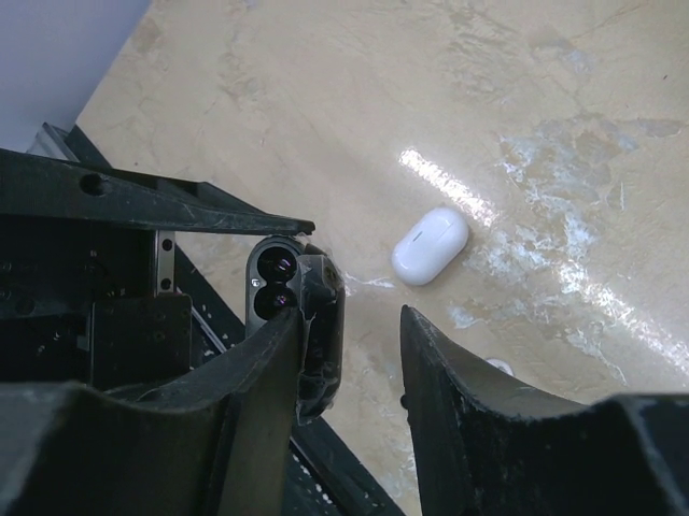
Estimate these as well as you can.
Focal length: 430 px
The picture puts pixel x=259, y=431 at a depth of eight centimetres.
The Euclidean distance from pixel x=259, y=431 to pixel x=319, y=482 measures thirty centimetres.
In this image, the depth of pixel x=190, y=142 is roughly forty-seven centimetres.
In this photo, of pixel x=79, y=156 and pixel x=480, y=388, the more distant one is pixel x=79, y=156.
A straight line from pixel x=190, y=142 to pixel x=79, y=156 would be twenty centimetres long.
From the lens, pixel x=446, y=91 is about thirty-five centimetres away.
